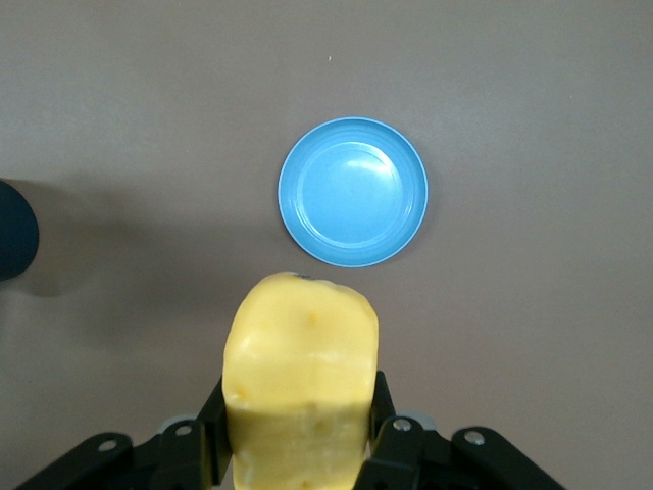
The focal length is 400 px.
Prompt: At which pixel can you see a potato, and how far away, in cm? If something is missing from the image, reply "null".
Response: (298, 386), 12.6 cm

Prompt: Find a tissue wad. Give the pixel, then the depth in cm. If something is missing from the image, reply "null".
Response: null

